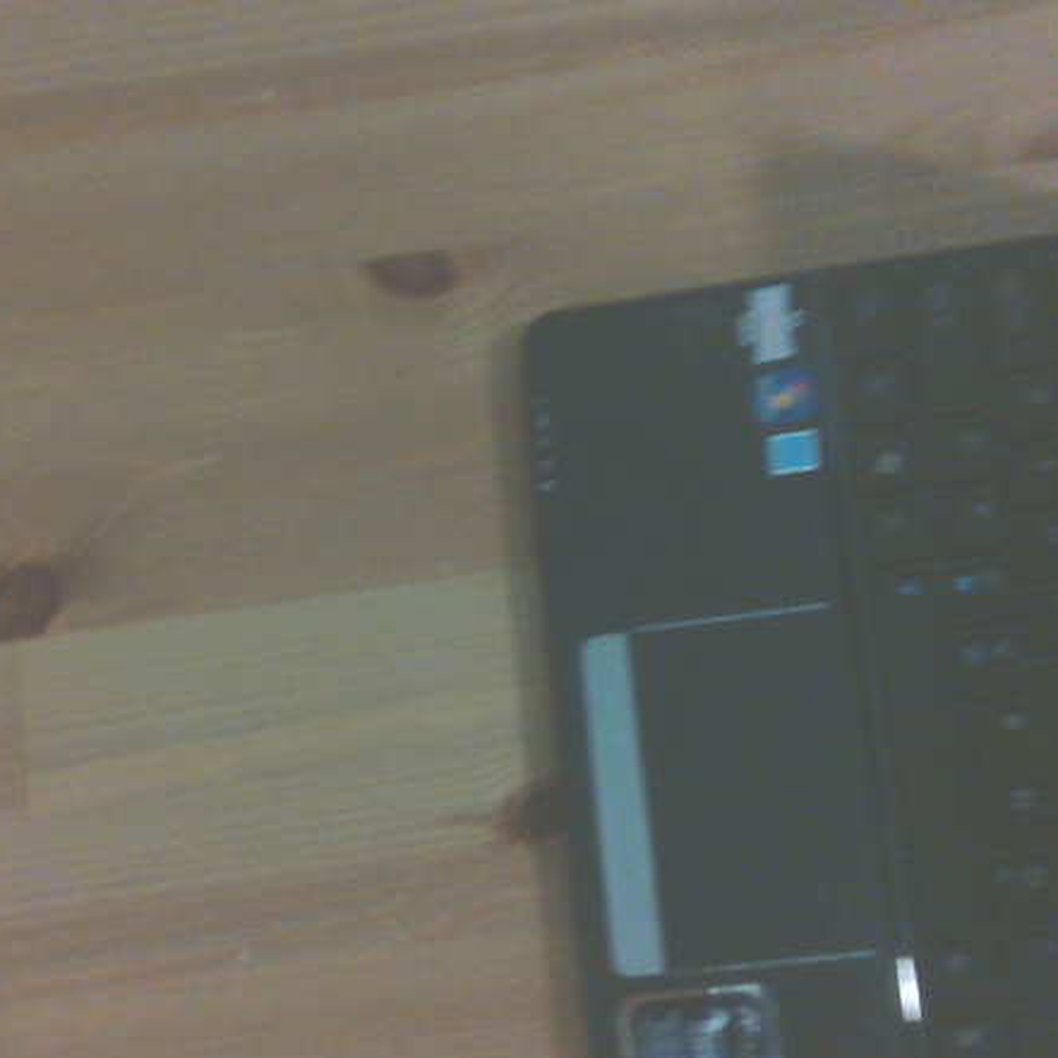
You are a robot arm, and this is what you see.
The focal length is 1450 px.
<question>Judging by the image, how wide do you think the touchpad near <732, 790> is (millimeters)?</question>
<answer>approximately 66 mm</answer>
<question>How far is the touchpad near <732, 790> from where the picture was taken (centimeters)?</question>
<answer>approximately 36.1 cm</answer>
